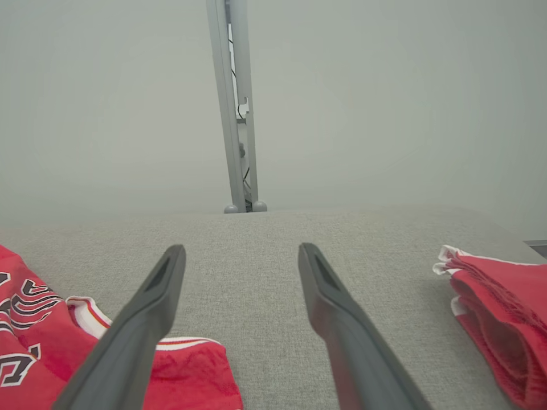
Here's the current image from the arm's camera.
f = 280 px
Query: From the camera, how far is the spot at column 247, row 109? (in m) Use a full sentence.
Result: The camera is separated from the spot at column 247, row 109 by 0.664 metres.
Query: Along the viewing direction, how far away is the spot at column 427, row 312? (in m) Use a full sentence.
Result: The range from the camera to the spot at column 427, row 312 is 0.260 metres.
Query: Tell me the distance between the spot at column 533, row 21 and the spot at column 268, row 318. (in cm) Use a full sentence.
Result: The actual distance between the spot at column 533, row 21 and the spot at column 268, row 318 is close to 79.0 centimetres.
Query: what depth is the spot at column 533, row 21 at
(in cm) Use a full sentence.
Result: The camera is separated from the spot at column 533, row 21 by 61.6 centimetres.
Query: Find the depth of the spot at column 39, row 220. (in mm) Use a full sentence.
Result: The distance between the lens and the spot at column 39, row 220 is 725 millimetres.
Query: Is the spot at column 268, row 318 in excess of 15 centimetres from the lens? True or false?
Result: True
